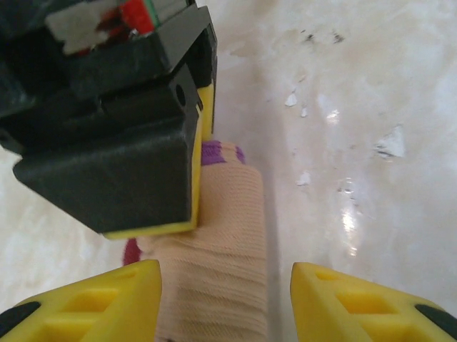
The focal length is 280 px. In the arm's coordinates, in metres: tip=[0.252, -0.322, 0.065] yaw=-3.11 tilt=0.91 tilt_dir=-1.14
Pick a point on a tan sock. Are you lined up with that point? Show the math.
Tan sock: at (221, 228)
Spot straight below the gripper: (246, 276)
Gap right in the picture ≈ -0.008 m
Gap up in the picture ≈ 0.018 m
Picture right, in the arm's axes = (cos(yaw), sin(yaw)) = (cos(-3.11), sin(-3.11)) = (-1.000, -0.032)
Picture up, in the arm's axes = (-sin(yaw), cos(yaw)) = (0.032, -1.000)
Move = gap right * picture right + gap up * picture up = -0.008 * (-1.000, -0.032) + 0.018 * (0.032, -1.000) = (0.009, -0.018) m
Goal = tip + move = (0.252, -0.322) + (0.009, -0.018) = (0.261, -0.340) m
Distance to move = sqrt(0.009^2 + (-0.018)^2) = 0.02012 m
Lined up (within 0.02 m)? 0.02012 >= 0.02, so no
